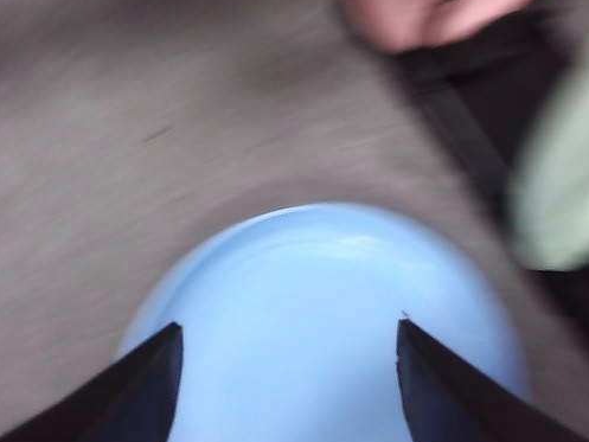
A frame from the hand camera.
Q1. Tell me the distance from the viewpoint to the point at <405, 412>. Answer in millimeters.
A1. Somewhere near 115 millimeters.

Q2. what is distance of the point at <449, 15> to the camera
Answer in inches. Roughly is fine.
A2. The depth is 12 inches.

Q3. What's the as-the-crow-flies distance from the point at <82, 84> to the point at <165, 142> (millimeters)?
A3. Roughly 60 millimeters.

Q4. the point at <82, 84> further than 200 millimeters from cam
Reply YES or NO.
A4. YES

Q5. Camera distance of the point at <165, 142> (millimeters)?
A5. The camera is 308 millimeters from the point at <165, 142>.

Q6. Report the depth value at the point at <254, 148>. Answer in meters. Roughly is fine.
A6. About 0.31 meters from the camera.

